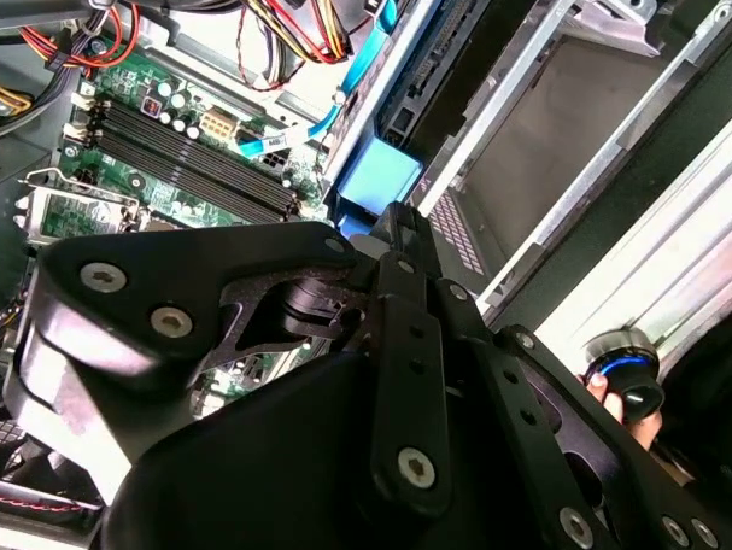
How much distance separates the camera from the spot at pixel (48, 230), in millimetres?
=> 331 millimetres
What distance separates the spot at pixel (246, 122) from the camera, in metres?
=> 0.303 metres
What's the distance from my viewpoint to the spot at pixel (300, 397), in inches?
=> 3.0 inches
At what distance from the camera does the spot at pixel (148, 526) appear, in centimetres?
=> 5.2 centimetres
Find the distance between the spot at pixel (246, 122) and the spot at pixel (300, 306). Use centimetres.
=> 22.7 centimetres
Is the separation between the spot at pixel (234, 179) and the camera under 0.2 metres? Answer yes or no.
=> no
